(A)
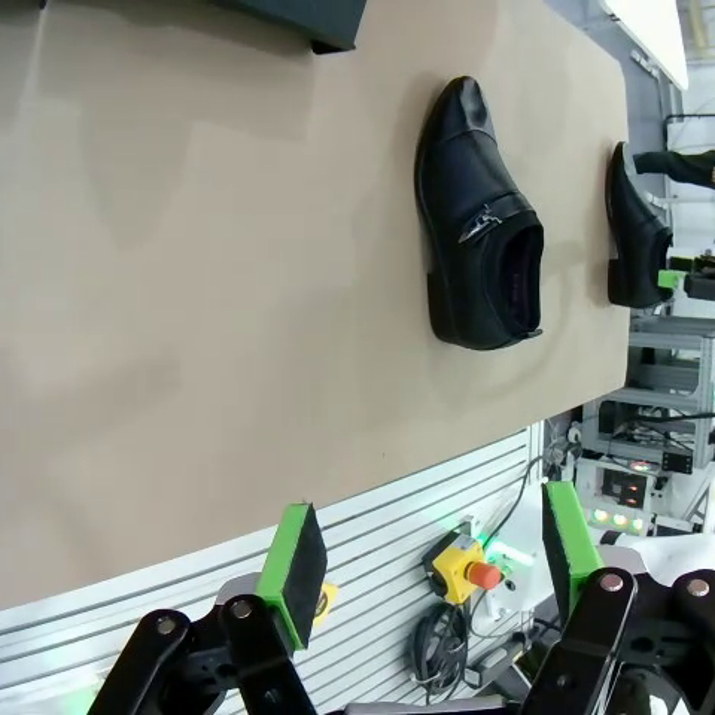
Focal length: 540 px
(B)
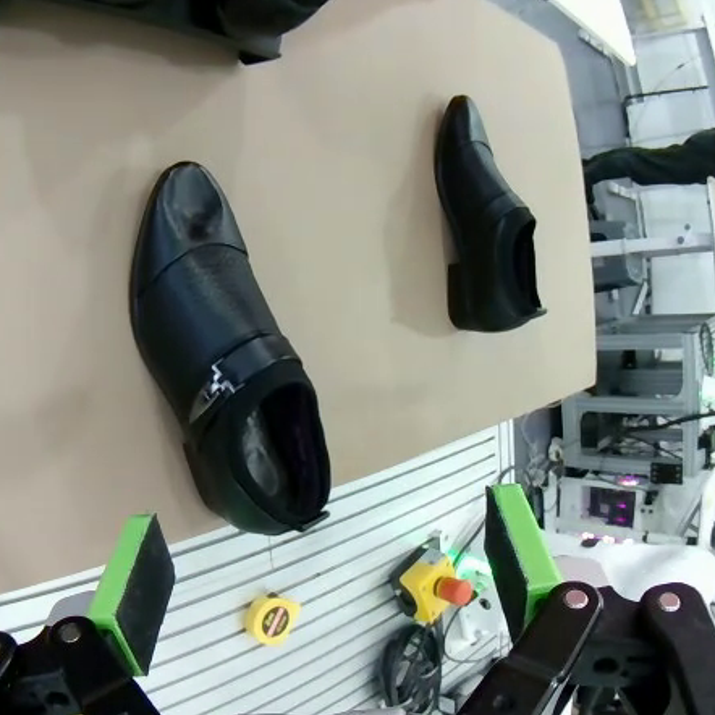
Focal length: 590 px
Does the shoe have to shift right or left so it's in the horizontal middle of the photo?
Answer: right
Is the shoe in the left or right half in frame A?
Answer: right
